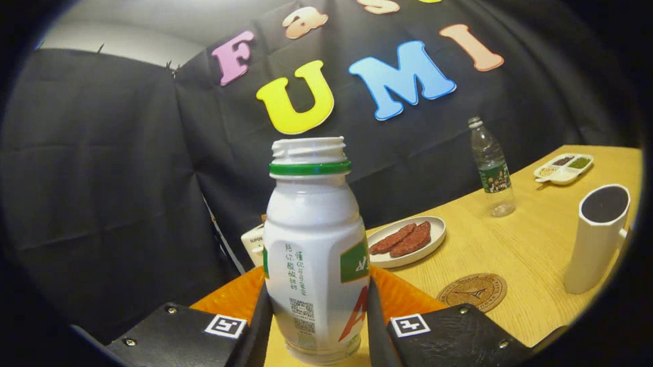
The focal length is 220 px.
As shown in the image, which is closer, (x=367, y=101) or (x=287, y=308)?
(x=287, y=308)

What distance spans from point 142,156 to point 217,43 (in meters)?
0.767

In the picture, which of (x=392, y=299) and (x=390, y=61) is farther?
(x=390, y=61)

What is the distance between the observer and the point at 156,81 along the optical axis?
794mm

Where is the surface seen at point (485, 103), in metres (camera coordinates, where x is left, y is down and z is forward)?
(-0.548, -0.311, 0.570)

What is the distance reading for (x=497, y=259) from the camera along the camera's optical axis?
0.727ft

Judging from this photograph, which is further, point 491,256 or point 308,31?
point 308,31

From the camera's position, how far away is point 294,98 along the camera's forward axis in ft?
2.568

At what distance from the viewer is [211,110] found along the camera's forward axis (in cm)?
87.3

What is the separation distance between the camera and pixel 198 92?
2.886ft

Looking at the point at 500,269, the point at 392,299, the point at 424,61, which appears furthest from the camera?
the point at 424,61

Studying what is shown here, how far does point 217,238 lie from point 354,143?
76.3 centimetres

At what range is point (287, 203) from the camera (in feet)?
0.298

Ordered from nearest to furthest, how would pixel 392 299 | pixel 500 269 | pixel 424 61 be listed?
pixel 392 299, pixel 500 269, pixel 424 61

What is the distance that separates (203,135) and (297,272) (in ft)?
3.284

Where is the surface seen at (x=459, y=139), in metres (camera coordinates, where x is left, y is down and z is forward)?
(-0.446, -0.167, 0.633)

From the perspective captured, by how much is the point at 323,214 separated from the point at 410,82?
75.9 centimetres

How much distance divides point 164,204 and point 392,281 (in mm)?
944

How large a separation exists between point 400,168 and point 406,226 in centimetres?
32.7

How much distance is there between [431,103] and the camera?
0.642m

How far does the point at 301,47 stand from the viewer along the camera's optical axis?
73.6cm

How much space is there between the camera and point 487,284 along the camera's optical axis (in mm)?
186

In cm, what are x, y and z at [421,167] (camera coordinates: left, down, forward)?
(-31.5, -5.9, 68.6)
